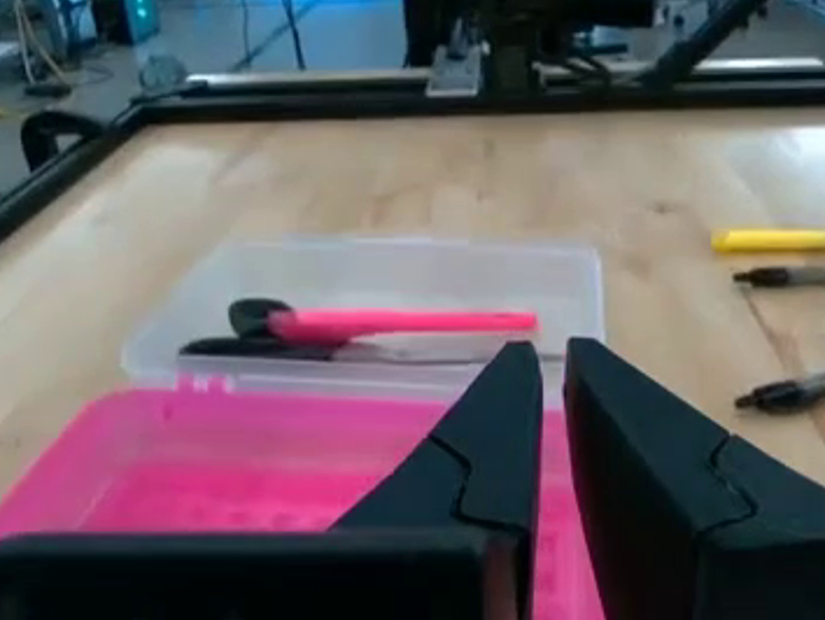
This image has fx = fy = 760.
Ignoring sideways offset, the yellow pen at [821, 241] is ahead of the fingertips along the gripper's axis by 34 centimetres.
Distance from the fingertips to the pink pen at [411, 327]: 28 centimetres.
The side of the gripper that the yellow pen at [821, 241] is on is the right.
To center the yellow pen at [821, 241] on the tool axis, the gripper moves 20 centimetres to the right and 11 centimetres down.
